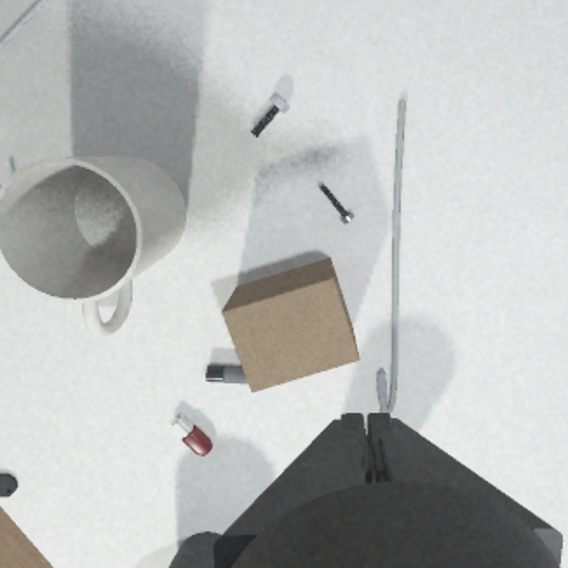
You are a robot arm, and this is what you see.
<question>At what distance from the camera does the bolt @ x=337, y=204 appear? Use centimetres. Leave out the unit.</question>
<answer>37.5</answer>
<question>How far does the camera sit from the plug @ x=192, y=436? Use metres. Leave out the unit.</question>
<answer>0.432</answer>
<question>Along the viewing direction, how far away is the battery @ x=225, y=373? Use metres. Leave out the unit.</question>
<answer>0.415</answer>
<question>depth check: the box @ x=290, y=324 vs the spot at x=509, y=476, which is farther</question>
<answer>spot at x=509, y=476</answer>
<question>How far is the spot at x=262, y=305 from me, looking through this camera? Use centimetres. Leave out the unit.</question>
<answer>34.0</answer>
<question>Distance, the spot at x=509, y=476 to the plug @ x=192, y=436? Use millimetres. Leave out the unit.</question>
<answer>291</answer>
